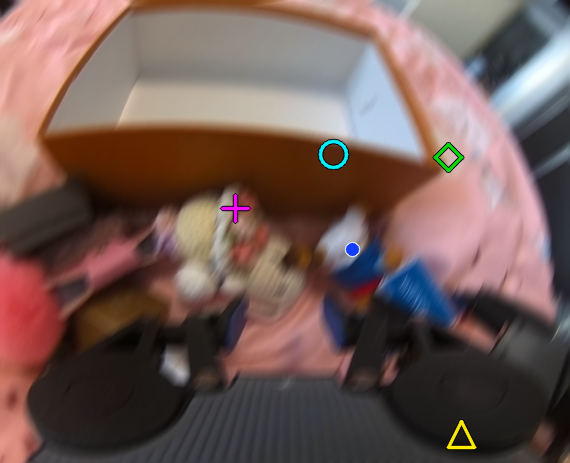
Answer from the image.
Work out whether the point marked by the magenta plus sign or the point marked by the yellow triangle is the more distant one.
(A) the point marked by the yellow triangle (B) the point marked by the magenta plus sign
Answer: (B)
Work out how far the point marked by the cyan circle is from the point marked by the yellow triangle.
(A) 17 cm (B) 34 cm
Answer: (A)
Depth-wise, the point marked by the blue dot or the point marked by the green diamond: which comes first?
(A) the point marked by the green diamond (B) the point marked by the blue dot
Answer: (B)
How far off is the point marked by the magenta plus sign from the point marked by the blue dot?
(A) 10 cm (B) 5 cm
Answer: (A)
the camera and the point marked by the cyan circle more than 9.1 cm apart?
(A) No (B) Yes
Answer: (B)
